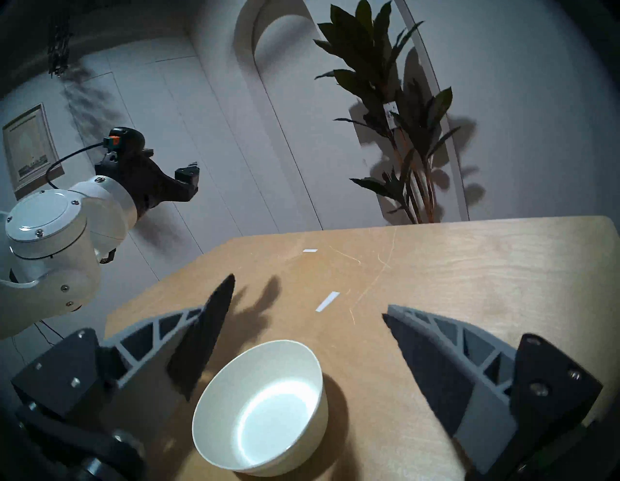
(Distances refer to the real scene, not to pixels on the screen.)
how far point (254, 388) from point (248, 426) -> It's about 3.6 centimetres.
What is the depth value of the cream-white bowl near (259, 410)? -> Roughly 21.4 centimetres from the viewpoint.
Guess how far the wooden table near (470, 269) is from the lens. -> Its depth is about 27.4 centimetres.
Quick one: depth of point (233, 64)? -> Depth: 176.8 centimetres.
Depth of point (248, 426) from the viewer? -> 20.2 centimetres or so.
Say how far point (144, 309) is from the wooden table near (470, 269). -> Around 81.2 centimetres.
